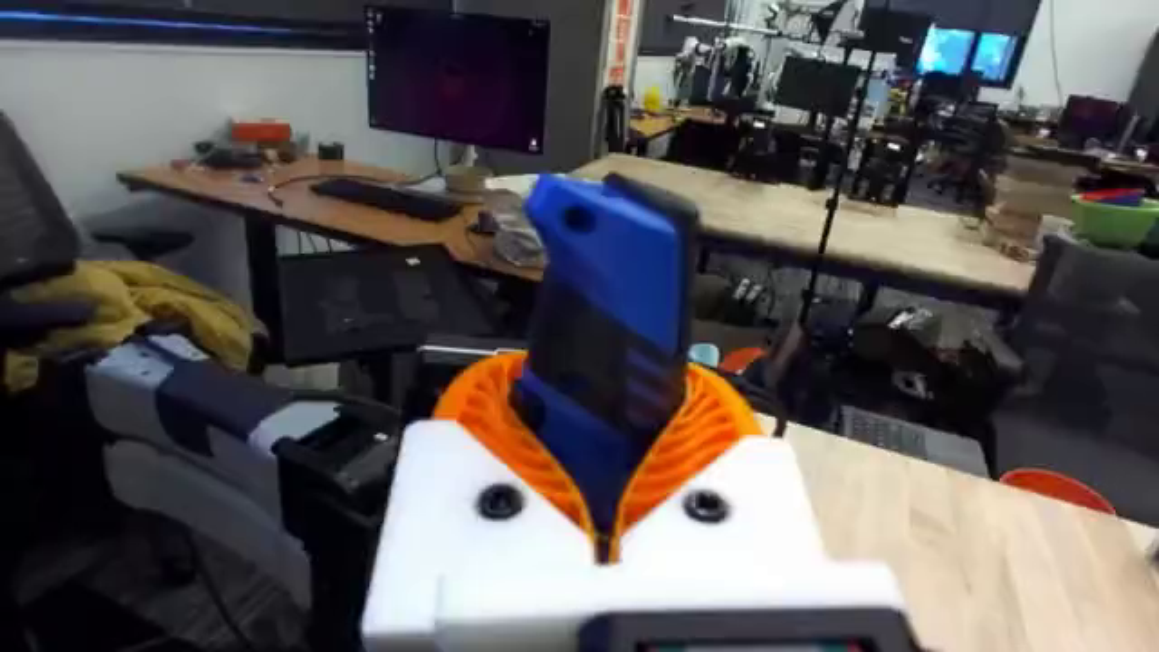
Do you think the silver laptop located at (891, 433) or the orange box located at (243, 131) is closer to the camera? silver laptop
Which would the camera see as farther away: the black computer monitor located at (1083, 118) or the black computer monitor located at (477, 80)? black computer monitor located at (1083, 118)
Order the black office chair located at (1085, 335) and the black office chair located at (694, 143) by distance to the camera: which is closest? black office chair located at (1085, 335)
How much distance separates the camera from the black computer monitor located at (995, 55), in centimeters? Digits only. 534.4
